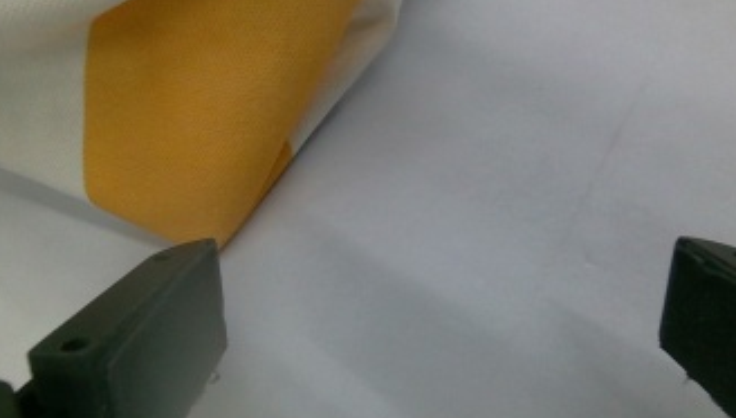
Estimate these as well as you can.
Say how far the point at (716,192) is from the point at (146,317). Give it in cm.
It comes to 14.3 cm.

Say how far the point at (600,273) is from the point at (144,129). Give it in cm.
It comes to 11.9 cm.

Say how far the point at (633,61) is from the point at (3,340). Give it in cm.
It comes to 20.1 cm.

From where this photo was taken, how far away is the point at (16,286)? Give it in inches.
It's about 5.6 in away.

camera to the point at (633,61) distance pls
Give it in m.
It's roughly 0.151 m from the lens.

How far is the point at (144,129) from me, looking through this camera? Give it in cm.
The depth is 11.9 cm.

